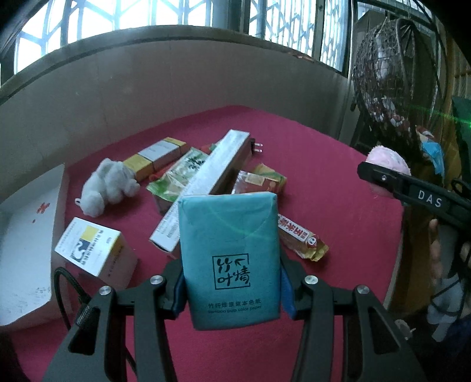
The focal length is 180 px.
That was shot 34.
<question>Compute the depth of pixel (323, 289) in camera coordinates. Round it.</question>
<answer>about 7 centimetres</answer>
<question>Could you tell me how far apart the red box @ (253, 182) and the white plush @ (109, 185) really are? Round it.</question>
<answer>about 19 centimetres</answer>
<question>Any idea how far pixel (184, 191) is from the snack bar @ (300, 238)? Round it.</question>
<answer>about 13 centimetres</answer>
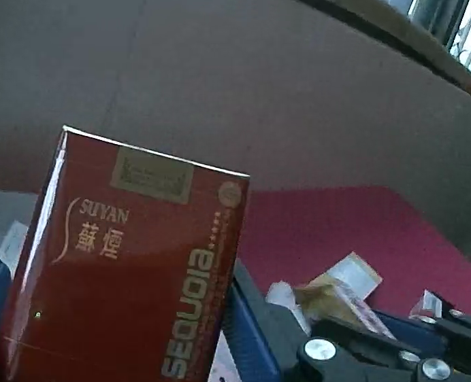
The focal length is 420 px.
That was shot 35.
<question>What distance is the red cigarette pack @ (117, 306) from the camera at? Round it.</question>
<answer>about 9 centimetres</answer>
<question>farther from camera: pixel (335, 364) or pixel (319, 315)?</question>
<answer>pixel (319, 315)</answer>
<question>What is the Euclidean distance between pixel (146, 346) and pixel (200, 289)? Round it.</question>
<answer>about 2 centimetres</answer>
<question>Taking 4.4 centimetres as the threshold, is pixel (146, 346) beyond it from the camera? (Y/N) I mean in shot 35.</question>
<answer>Y</answer>
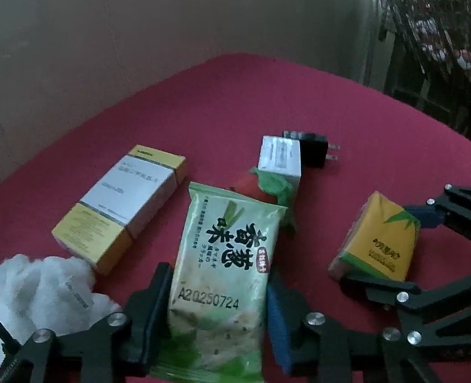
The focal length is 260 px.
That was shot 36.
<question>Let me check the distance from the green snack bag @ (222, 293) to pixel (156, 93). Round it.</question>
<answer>about 34 centimetres</answer>
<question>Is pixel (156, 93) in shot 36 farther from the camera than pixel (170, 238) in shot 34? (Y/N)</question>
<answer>Y</answer>
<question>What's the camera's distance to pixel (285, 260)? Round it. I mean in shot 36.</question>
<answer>about 17 centimetres</answer>
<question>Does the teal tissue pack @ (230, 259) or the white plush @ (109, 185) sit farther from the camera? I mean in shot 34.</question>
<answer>the white plush</answer>
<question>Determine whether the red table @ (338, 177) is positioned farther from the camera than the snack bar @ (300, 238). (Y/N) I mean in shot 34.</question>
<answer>Y</answer>
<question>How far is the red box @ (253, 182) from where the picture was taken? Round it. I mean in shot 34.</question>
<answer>about 20 centimetres</answer>
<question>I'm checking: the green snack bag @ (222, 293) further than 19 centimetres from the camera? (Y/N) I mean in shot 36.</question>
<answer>N</answer>
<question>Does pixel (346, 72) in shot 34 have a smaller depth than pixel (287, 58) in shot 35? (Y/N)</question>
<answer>N</answer>
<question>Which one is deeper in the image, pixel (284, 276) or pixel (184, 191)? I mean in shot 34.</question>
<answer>pixel (184, 191)</answer>
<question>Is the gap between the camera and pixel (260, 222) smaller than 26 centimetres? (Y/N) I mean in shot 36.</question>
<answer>Y</answer>
